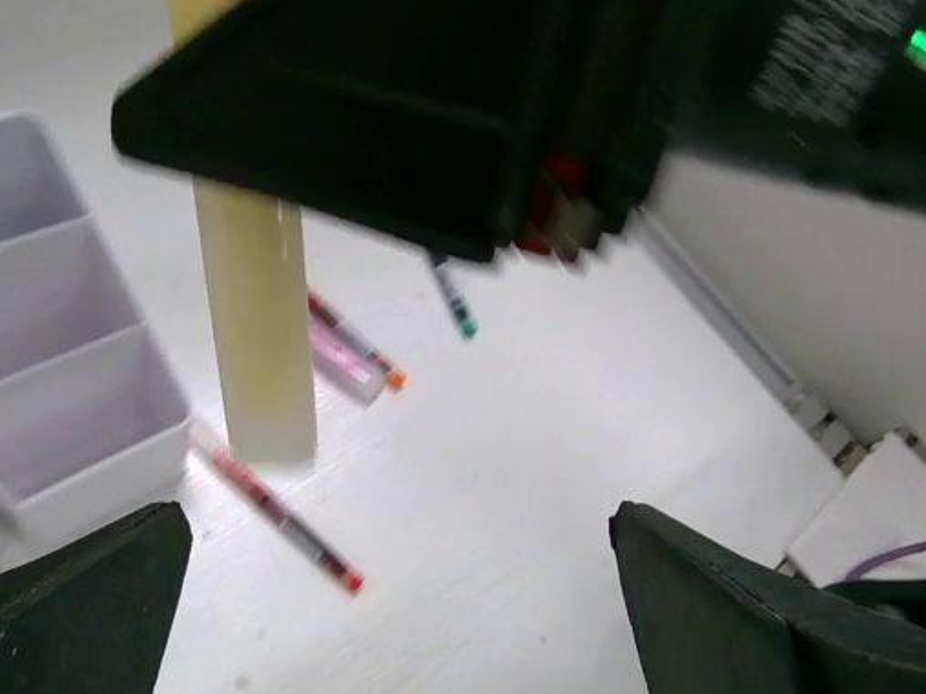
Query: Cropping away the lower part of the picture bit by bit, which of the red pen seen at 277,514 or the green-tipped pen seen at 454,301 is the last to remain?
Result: the green-tipped pen
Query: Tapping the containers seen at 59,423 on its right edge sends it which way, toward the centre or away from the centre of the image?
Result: away from the centre
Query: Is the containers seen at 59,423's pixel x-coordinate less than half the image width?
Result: yes
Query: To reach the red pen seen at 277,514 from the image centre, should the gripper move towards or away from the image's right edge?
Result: away from
